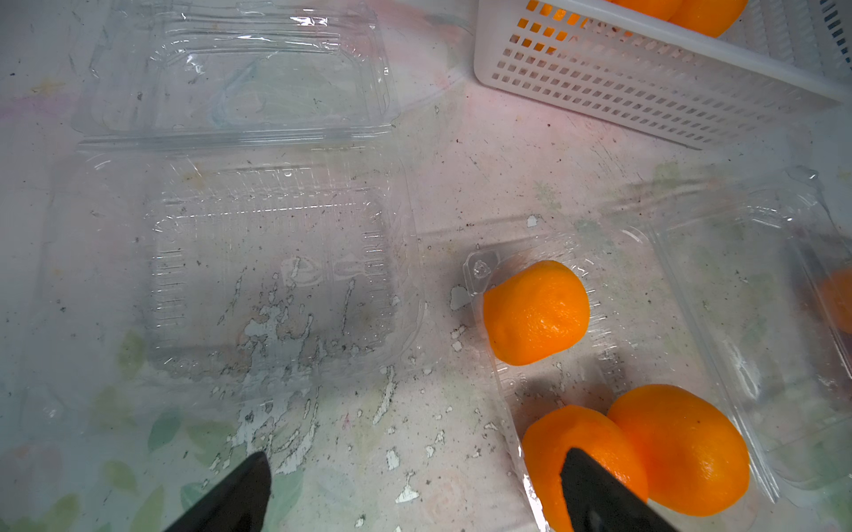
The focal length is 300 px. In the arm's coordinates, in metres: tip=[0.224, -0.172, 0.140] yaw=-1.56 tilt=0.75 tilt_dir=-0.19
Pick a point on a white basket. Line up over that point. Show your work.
White basket: pixel (584, 56)
Going straight down, the gripper lands at: (384, 405)
Gap right in the picture ≈ 0.154 m
Gap up in the picture ≈ 0.258 m
Picture right, in the arm's axes = (cos(yaw), sin(yaw)) = (cos(-1.56), sin(-1.56)) = (0.011, -1.000)
Picture up, in the arm's axes = (-sin(yaw), cos(yaw)) = (1.000, 0.011)
Move = gap right × picture right + gap up × picture up = 0.154 × (0.011, -1.000) + 0.258 × (1.000, 0.011) = (0.260, -0.151) m
Target = tip + move = (0.224, -0.172) + (0.260, -0.151) = (0.484, -0.323) m
Length of the move = √(0.260² + (-0.151)²) = 0.301 m
Lined up already (within 0.02 m)? 0.301 ≥ 0.02, so no
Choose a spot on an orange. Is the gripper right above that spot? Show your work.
Orange: pixel (537, 307)
Going straight down, the gripper lands at: (384, 405)
Gap right in the picture ≈ 0.090 m
Gap up in the picture ≈ 0.059 m
Picture right, in the arm's axes = (cos(yaw), sin(yaw)) = (cos(-1.56), sin(-1.56)) = (0.011, -1.000)
Picture up, in the arm's axes = (-sin(yaw), cos(yaw)) = (1.000, 0.011)
Move = gap right × picture right + gap up × picture up = 0.090 × (0.011, -1.000) + 0.059 × (1.000, 0.011) = (0.060, -0.089) m
Target = tip + move = (0.224, -0.172) + (0.060, -0.089) = (0.284, -0.261) m
Length of the move = √(0.060² + (-0.089)²) = 0.107 m
Lined up (within 0.02 m)? 0.107 ≥ 0.02, so no
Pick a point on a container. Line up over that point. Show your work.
Container: pixel (747, 246)
Going straight down, the gripper lands at: (384, 405)
Gap right in the picture ≈ 0.371 m
Gap up in the picture ≈ 0.138 m
Picture right, in the arm's axes = (cos(yaw), sin(yaw)) = (cos(-1.56), sin(-1.56)) = (0.011, -1.000)
Picture up, in the arm's axes = (-sin(yaw), cos(yaw)) = (1.000, 0.011)
Move = gap right × picture right + gap up × picture up = 0.371 × (0.011, -1.000) + 0.138 × (1.000, 0.011) = (0.142, -0.369) m
Target = tip + move = (0.224, -0.172) + (0.142, -0.369) = (0.366, -0.541) m
Length of the move = √(0.142² + (-0.369)²) = 0.395 m
Lined up already (within 0.02 m)? 0.395 ≥ 0.02, so no
